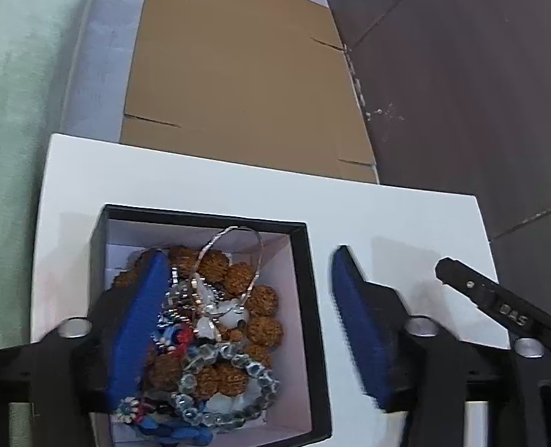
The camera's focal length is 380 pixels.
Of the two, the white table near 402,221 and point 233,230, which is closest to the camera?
point 233,230
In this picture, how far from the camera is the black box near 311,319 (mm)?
~193 mm
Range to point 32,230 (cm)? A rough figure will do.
~20 cm
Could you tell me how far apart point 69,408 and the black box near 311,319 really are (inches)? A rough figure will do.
~6 in
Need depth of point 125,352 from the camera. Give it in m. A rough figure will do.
~0.08 m
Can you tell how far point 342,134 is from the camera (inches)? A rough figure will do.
~41 in
